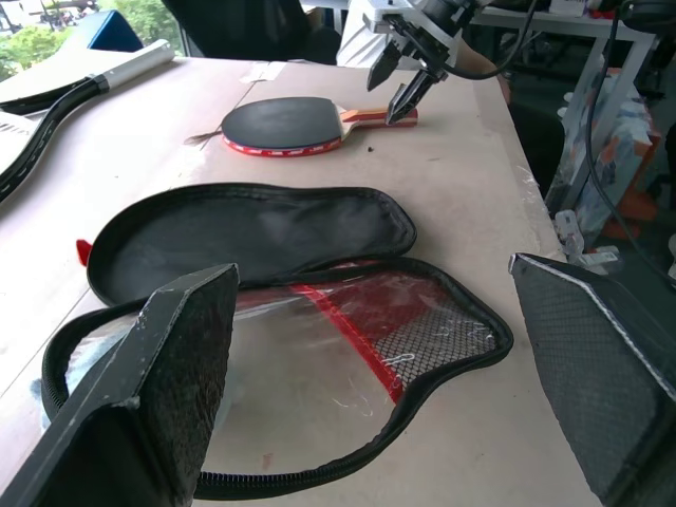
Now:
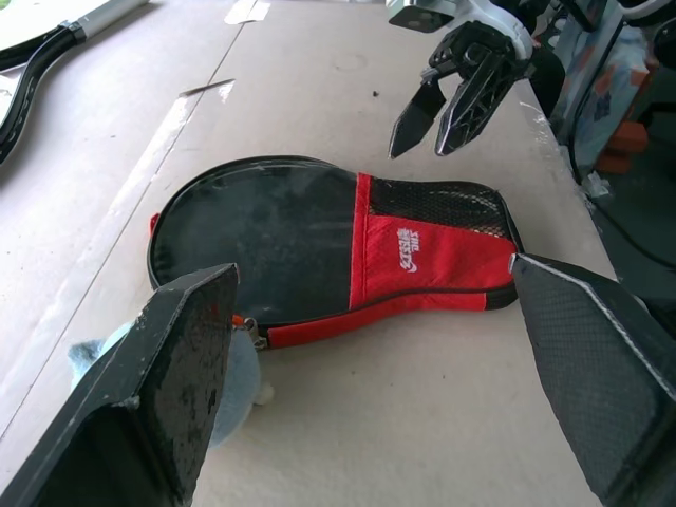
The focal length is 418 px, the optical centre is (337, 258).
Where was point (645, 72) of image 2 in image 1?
[649, 144]
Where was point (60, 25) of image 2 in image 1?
[87, 77]
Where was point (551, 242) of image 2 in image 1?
hidden
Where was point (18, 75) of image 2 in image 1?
[40, 118]
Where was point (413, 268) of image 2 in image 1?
moved
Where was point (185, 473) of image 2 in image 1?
on the gripper
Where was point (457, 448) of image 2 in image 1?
out of view
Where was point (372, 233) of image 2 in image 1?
moved
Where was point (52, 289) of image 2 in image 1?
[28, 317]
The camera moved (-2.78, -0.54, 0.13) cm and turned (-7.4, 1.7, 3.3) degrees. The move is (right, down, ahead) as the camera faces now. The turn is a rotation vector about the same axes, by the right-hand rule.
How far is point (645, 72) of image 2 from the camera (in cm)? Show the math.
Same point in image 1: (649, 144)
Lens distortion: too large to triangulate
Depth ≈ 108.6 cm
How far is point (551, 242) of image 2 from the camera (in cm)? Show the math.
Same point in image 1: hidden, so can't triangulate
Depth ≈ 32.9 cm
